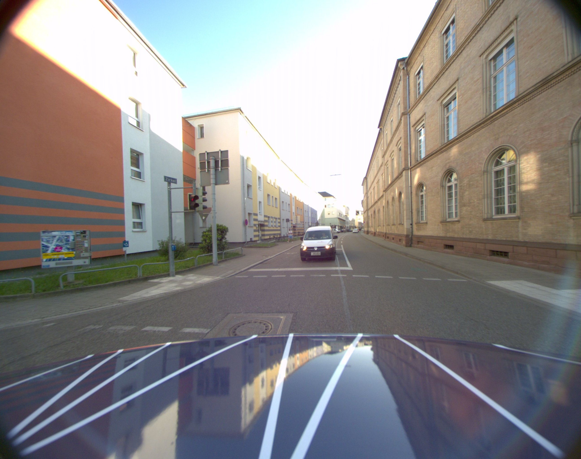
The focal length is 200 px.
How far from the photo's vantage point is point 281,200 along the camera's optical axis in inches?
1218

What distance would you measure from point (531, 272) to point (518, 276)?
2.49ft

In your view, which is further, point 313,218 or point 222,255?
point 313,218

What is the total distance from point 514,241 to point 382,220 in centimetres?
2263

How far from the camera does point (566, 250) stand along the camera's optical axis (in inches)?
233

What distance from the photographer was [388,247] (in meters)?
17.0

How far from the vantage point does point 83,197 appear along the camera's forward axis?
27.2ft

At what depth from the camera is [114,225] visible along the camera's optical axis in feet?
31.5

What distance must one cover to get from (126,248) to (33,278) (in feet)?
9.71

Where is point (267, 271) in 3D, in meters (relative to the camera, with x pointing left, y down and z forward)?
(1.08, 1.76, 9.07)

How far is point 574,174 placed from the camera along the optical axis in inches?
225

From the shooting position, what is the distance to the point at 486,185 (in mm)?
8664

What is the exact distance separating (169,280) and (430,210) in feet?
48.1

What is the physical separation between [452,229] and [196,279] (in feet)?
41.6

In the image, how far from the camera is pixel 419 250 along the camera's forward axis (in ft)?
46.3

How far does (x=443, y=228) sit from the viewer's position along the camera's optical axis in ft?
38.4

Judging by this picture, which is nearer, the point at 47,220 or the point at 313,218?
the point at 47,220

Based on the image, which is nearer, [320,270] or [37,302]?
[37,302]

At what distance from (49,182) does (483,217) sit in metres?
17.0

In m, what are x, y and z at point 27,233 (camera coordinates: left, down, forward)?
(8.67, 0.06, 6.70)

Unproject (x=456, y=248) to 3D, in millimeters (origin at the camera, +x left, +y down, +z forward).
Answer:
(-8443, 873, 10427)

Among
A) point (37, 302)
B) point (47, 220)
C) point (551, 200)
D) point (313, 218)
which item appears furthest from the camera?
point (313, 218)

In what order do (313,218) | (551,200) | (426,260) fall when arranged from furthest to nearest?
(313,218)
(426,260)
(551,200)
